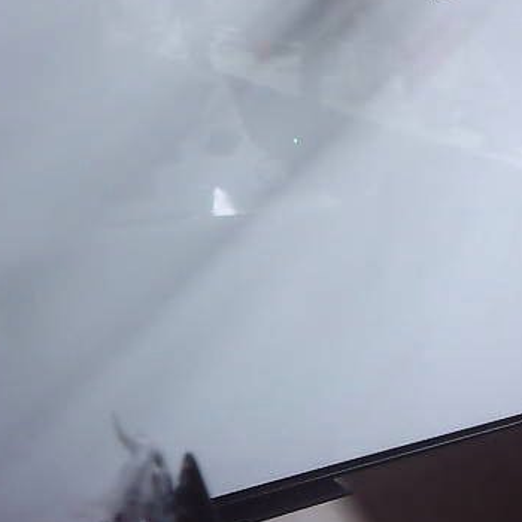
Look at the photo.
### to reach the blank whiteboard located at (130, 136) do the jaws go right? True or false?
false

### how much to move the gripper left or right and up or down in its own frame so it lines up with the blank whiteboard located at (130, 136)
To center the blank whiteboard located at (130, 136) on the tool axis, the gripper moves 6.9 cm left and 10.8 cm down.

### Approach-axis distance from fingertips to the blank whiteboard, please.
Measured along the approach axis, the fingertips are short of the blank whiteboard by 37.9 cm.

